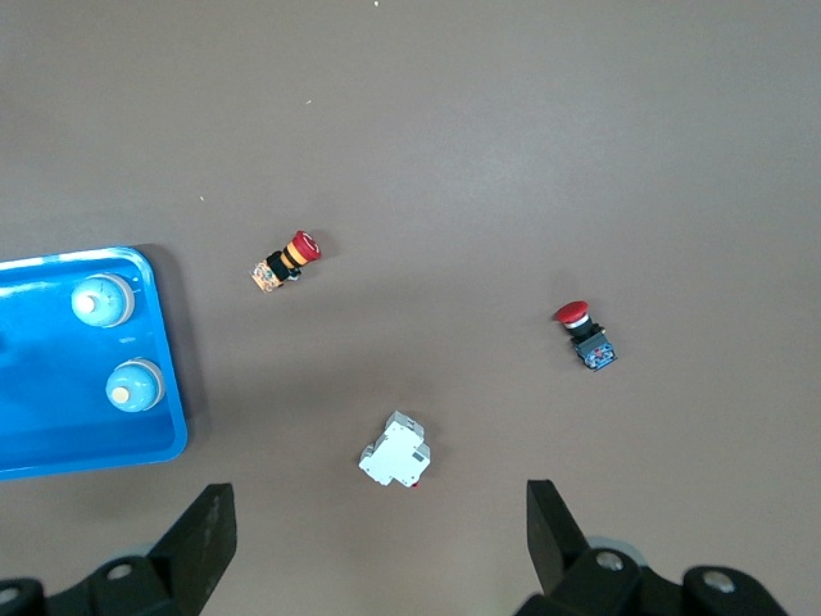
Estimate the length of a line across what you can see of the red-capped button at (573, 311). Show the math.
True span ≈ 3.8 cm
Edges: (555, 319), (587, 306)
Apparent span = sqrt((587 - 555)^2 + (319 - 306)^2) = 35 px
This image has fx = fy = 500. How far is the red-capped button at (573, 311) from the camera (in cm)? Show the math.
Distance = focal length * true span / apparent span = 500 * 3.8 / 35 = 54.3 cm
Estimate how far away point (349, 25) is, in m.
0.540
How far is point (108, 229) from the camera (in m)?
0.586
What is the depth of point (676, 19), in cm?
52.9
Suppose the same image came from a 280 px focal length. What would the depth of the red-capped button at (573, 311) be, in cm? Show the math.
Distance = focal length * true span / apparent span = 280 * 3.8 / 35 = 30.4 cm
